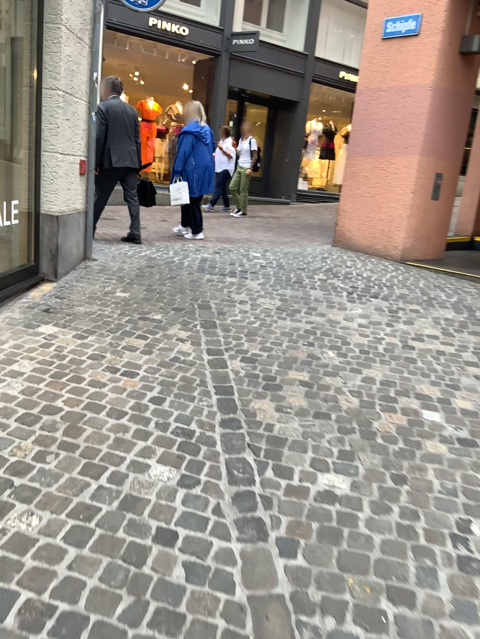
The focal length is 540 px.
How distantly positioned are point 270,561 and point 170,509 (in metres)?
0.40

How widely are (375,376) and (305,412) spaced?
0.64 meters

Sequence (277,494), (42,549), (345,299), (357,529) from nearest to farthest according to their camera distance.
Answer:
(42,549) → (357,529) → (277,494) → (345,299)

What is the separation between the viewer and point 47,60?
3.88 m

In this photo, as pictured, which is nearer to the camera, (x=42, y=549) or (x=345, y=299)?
(x=42, y=549)

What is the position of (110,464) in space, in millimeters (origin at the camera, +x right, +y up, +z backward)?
(-506, -596, -2098)

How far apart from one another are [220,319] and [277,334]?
1.49 ft

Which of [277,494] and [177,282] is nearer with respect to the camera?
[277,494]

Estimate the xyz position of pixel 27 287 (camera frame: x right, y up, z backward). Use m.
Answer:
(-1.60, 0.19, -4.06)

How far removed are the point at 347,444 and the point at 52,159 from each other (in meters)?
3.03

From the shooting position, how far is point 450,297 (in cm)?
476

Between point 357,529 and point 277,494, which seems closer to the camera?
point 357,529

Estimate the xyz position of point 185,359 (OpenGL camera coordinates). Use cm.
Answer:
(-32, -28, -316)

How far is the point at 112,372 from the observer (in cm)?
286

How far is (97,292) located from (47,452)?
2.15m

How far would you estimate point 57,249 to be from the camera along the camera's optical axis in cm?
423

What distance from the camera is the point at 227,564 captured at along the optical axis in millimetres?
1720

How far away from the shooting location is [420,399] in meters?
2.91

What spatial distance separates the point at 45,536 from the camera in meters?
1.70

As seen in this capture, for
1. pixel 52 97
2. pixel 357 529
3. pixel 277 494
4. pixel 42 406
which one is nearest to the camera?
pixel 357 529

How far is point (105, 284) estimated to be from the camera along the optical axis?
4309 mm

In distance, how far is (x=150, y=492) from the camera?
1.99 m

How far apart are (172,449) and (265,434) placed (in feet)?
1.49
